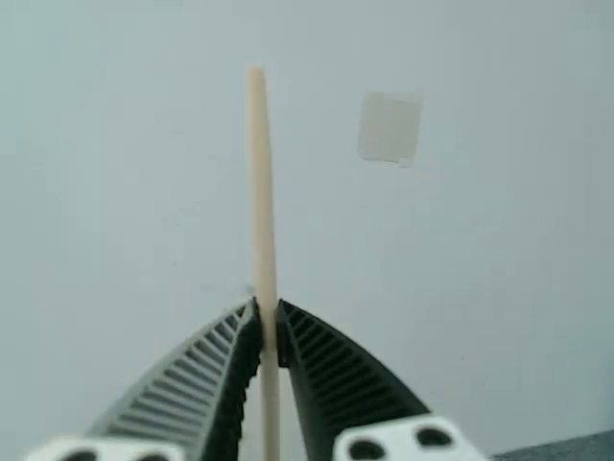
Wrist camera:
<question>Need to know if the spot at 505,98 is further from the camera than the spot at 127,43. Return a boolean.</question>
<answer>true</answer>
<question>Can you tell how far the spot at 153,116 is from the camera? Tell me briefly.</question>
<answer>About 0.35 m from the camera.</answer>
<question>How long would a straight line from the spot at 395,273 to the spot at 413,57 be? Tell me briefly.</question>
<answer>Estimated: 0.20 m.</answer>
